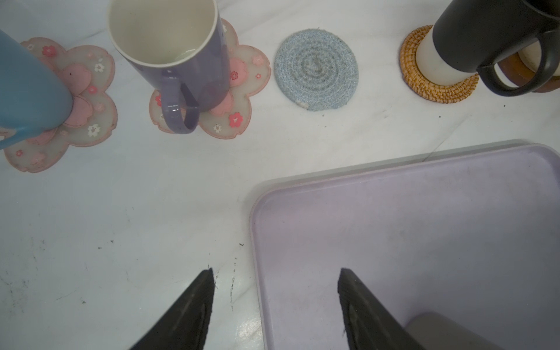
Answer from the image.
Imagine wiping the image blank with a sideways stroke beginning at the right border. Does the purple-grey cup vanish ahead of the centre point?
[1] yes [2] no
[2]
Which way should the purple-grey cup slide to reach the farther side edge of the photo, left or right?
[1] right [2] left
[1]
